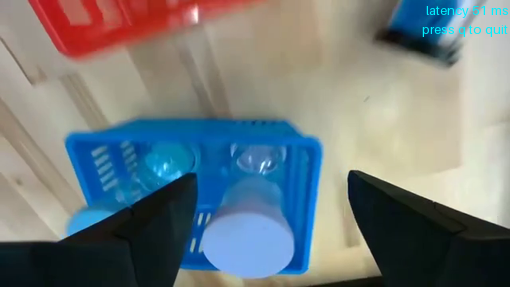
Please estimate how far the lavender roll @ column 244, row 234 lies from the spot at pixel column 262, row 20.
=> Roughly 133 mm.
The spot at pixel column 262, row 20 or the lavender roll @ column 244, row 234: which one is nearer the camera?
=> That's the lavender roll @ column 244, row 234.
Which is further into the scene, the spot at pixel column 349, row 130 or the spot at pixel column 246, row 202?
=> Looks like the spot at pixel column 349, row 130.
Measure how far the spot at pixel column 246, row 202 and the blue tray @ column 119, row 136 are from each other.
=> Roughly 85 mm in a straight line.
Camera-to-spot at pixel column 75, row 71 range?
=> I'd estimate 195 mm.
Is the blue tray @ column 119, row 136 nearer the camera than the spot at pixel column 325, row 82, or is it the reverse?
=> I'd say the blue tray @ column 119, row 136.
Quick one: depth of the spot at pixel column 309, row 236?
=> It's roughly 179 mm from the lens.
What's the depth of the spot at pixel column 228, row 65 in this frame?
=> Somewhere near 185 mm.
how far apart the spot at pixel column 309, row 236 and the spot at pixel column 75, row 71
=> Roughly 211 mm in a straight line.
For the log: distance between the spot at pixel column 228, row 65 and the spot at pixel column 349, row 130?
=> Just about 104 mm.
